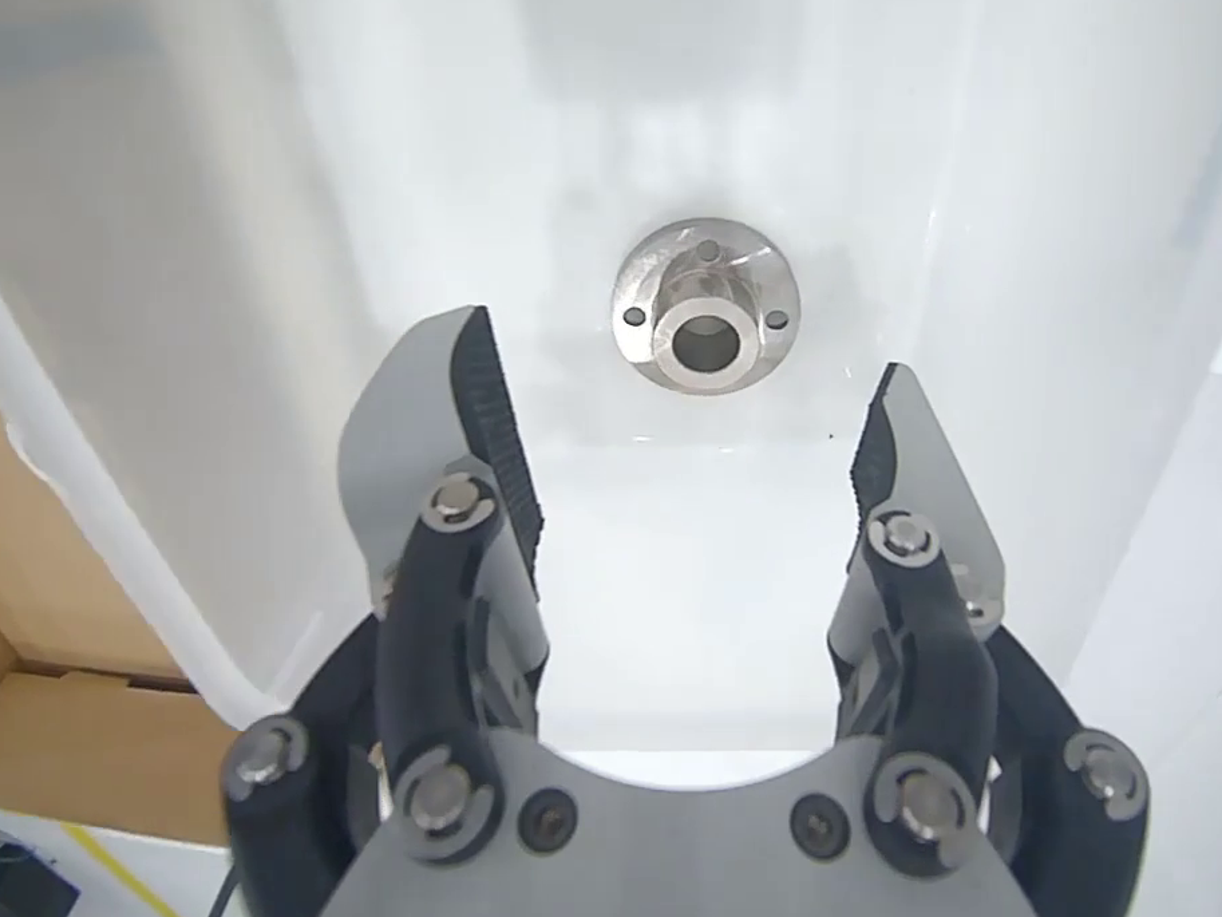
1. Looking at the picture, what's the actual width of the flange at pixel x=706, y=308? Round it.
2 in
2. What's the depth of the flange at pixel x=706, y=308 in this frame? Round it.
7 in
